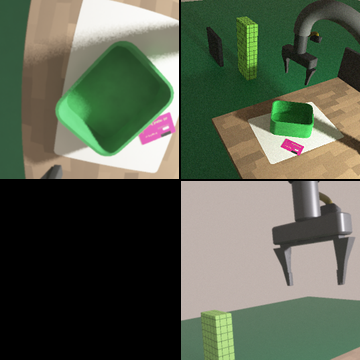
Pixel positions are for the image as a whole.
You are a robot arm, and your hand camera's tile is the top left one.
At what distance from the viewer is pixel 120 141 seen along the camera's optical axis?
348mm

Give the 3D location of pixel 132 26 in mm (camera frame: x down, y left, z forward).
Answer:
(-129, -84, 363)

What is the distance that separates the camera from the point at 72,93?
39.6cm

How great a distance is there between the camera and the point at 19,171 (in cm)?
118.8

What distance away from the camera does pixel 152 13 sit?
35.4 centimetres

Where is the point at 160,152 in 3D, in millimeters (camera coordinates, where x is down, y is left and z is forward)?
(149, -170, 408)

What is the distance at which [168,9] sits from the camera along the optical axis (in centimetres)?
34.9

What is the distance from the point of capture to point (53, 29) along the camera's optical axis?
0.377 meters

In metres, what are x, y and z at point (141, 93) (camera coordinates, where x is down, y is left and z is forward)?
(0.007, -0.109, 0.383)

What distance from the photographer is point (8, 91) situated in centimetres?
108.0

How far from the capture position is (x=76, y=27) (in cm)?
37.3

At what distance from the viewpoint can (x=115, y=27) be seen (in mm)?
366
